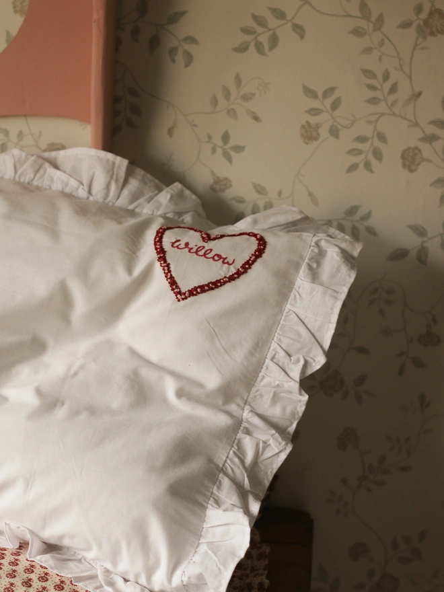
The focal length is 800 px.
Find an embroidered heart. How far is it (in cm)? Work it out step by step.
Location: (205, 257)
Opposite edges: (158, 258), (263, 253)
Size in the image = √((263 - 158)² + (258 - 253)²) = 105 px
Physical size ≈ 10.5 cm
Distance from the camera = focal length × physical size / size in the image = 800 × 10.5 / 105 = 80.0 cm
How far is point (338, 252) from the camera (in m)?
0.806
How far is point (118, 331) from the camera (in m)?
0.796
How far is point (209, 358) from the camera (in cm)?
75.7
